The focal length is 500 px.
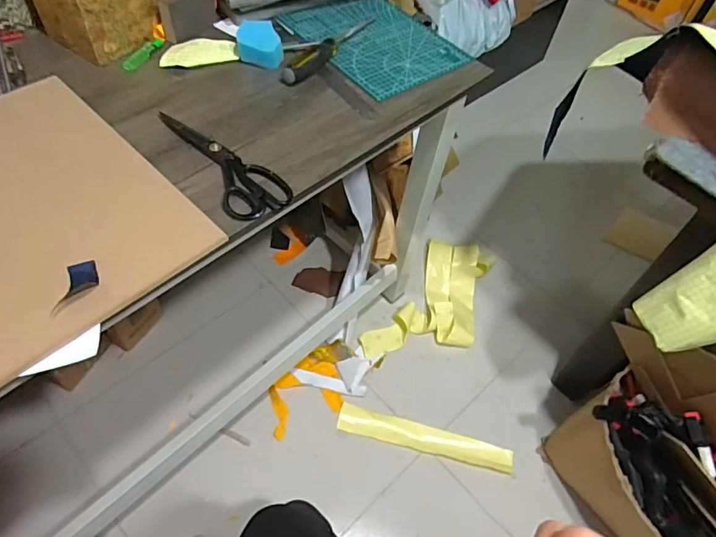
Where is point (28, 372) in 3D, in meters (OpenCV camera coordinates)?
(-0.310, 0.098, 0.462)

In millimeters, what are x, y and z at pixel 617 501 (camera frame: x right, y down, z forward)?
(487, 438, 957)

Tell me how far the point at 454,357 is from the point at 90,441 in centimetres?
89.3

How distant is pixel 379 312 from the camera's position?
4.487 feet

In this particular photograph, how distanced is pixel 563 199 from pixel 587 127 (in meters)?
0.266

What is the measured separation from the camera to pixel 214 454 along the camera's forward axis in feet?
3.608

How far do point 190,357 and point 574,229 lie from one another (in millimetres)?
1386

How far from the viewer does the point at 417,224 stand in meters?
1.115

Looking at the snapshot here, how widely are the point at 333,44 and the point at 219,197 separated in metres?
0.366

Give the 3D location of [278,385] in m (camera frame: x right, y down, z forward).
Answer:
(-0.194, 0.281, 1.196)

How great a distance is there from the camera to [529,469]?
1.162 meters

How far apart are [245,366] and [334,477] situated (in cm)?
34.5

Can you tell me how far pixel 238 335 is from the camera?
4.221ft

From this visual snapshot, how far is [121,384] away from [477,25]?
4.697 feet

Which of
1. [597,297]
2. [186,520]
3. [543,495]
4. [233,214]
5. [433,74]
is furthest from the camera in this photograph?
[597,297]

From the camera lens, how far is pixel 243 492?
1.075 metres

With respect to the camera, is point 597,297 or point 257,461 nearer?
point 257,461

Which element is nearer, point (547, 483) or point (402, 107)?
point (402, 107)

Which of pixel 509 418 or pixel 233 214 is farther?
pixel 509 418

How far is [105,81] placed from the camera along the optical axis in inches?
28.77

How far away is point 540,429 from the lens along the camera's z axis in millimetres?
1230

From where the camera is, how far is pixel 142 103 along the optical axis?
0.711 metres

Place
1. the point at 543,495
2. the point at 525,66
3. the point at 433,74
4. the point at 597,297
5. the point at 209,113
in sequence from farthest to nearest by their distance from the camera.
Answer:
1. the point at 525,66
2. the point at 597,297
3. the point at 543,495
4. the point at 433,74
5. the point at 209,113
